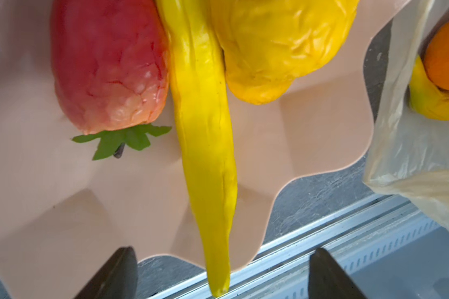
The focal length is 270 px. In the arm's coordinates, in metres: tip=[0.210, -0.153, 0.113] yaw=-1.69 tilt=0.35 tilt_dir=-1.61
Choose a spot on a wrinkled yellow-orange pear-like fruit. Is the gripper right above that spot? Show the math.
Wrinkled yellow-orange pear-like fruit: pixel (284, 11)
Going straight down, the gripper lands at: (166, 137)
Gap right in the image ≈ 0.037 m
Gap up in the image ≈ 0.075 m
Image right, in the arm's axes = (cos(yaw), sin(yaw)) = (cos(-1.69), sin(-1.69)) = (-0.119, -0.993)
Image up, in the arm's axes = (-sin(yaw), cos(yaw)) = (0.993, -0.119)
Move = gap right · image right + gap up · image up = 0.037 · (-0.119, -0.993) + 0.075 · (0.993, -0.119) = (0.070, -0.046) m
New position = tip + move = (0.210, -0.153) + (0.070, -0.046) = (0.280, -0.199) m
Length of the move = √(0.070² + (-0.046)²) = 0.084 m
Lined up (within 0.02 m)? 0.084 ≥ 0.02, so no
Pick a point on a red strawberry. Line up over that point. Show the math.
Red strawberry: pixel (109, 45)
Going straight down, the gripper lands at: (166, 137)
Gap right in the image ≈ -0.024 m
Gap up in the image ≈ 0.062 m
Image right, in the arm's axes = (cos(yaw), sin(yaw)) = (cos(-1.69), sin(-1.69)) = (-0.119, -0.993)
Image up, in the arm's axes = (-sin(yaw), cos(yaw)) = (0.993, -0.119)
Move = gap right · image right + gap up · image up = -0.024 · (-0.119, -0.993) + 0.062 · (0.993, -0.119) = (0.064, 0.016) m
New position = tip + move = (0.210, -0.153) + (0.064, 0.016) = (0.274, -0.137) m
Length of the move = √(0.064² + 0.016²) = 0.066 m
Lined up already (within 0.02 m)? 0.066 ≥ 0.02, so no
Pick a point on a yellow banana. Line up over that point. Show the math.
Yellow banana: pixel (188, 45)
Going straight down, the gripper lands at: (166, 137)
Gap right in the image ≈ 0.011 m
Gap up in the image ≈ 0.058 m
Image right, in the arm's axes = (cos(yaw), sin(yaw)) = (cos(-1.69), sin(-1.69)) = (-0.119, -0.993)
Image up, in the arm's axes = (-sin(yaw), cos(yaw)) = (0.993, -0.119)
Move = gap right · image right + gap up · image up = 0.011 · (-0.119, -0.993) + 0.058 · (0.993, -0.119) = (0.056, -0.018) m
New position = tip + move = (0.210, -0.153) + (0.056, -0.018) = (0.266, -0.171) m
Length of the move = √(0.056² + (-0.018)²) = 0.059 m
Lined up already (within 0.02 m)? 0.059 ≥ 0.02, so no
